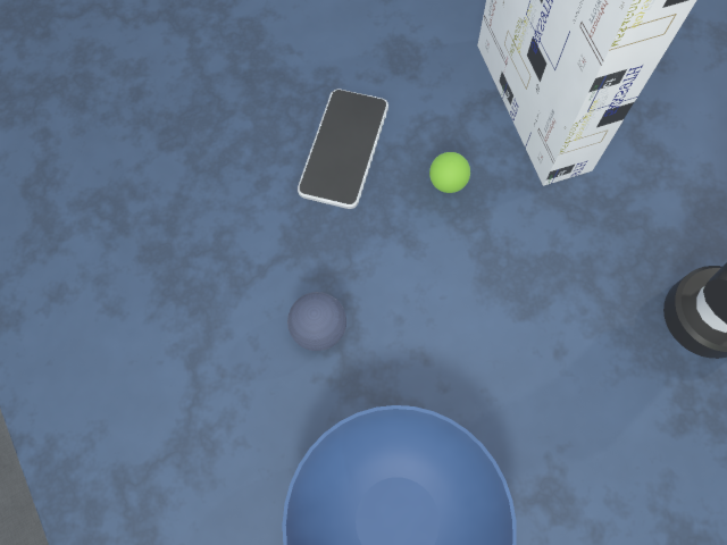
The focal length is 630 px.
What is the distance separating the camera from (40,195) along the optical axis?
2.303ft

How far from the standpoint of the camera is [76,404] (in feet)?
2.036

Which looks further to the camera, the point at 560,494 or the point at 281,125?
the point at 281,125

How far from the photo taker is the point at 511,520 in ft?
1.659

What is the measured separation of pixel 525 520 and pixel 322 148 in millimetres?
428

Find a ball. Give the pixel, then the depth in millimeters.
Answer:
(450,172), 647 millimeters

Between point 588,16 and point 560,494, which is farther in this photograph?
point 560,494

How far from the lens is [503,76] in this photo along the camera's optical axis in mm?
697

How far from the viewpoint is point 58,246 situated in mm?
680

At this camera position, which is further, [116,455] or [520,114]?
[520,114]

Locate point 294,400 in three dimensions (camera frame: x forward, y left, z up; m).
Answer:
(0.614, 0.067, -0.124)

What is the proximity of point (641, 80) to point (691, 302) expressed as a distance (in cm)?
21.4

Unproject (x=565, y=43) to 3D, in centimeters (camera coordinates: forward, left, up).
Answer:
(54.1, -17.2, 19.5)

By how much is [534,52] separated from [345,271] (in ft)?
0.924

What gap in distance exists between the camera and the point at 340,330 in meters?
0.596

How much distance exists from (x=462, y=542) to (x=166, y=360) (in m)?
0.329

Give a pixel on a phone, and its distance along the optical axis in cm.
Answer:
(343, 149), 69.8 cm

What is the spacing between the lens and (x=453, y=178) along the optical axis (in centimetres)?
64.9

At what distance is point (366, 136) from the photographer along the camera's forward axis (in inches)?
27.66
